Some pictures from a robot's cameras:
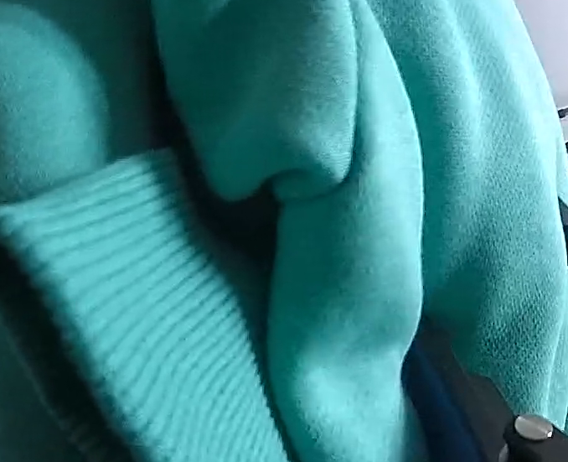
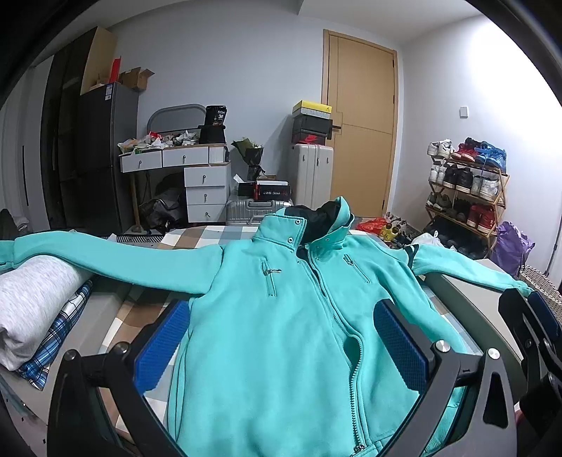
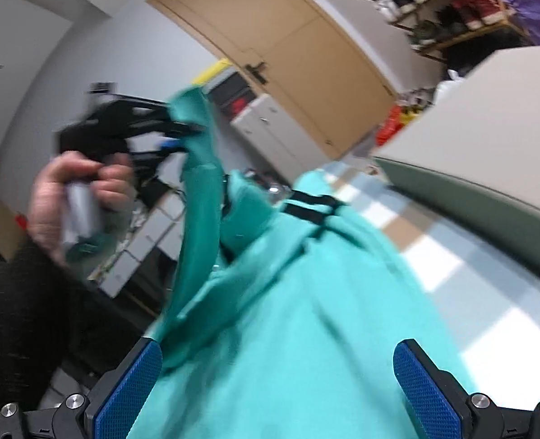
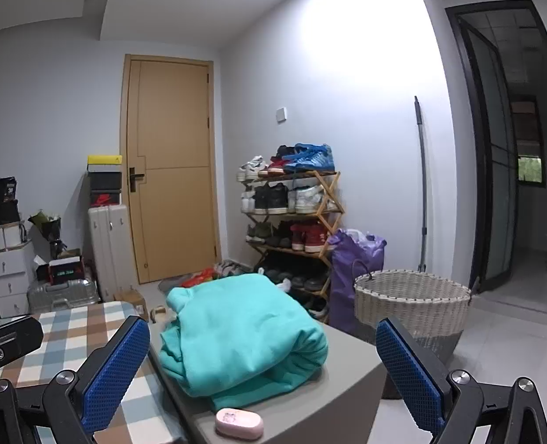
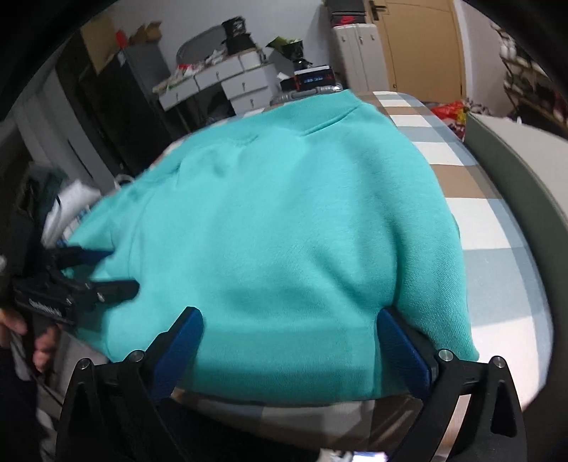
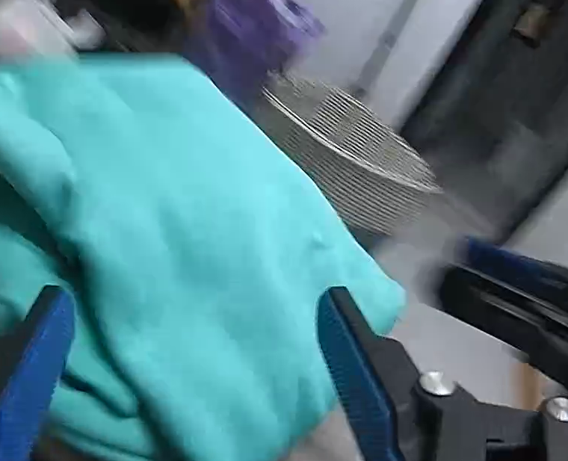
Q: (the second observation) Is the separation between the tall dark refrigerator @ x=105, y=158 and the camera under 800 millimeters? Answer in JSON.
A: {"answer": false}
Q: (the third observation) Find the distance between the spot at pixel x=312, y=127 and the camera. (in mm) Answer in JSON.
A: {"answer_mm": 2064}
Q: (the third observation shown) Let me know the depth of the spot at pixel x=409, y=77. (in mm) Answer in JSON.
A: {"answer_mm": 1755}
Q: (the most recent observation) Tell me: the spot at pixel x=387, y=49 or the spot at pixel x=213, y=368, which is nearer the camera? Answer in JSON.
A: {"answer": "spot at pixel x=213, y=368"}
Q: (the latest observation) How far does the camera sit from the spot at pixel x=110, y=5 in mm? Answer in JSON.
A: {"answer_mm": 1192}
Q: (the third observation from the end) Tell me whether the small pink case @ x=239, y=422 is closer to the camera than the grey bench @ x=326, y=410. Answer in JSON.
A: {"answer": true}
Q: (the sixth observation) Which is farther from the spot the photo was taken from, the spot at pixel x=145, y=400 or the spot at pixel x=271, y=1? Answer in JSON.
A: {"answer": "spot at pixel x=271, y=1"}
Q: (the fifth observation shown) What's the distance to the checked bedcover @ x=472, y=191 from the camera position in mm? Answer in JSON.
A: {"answer_mm": 172}
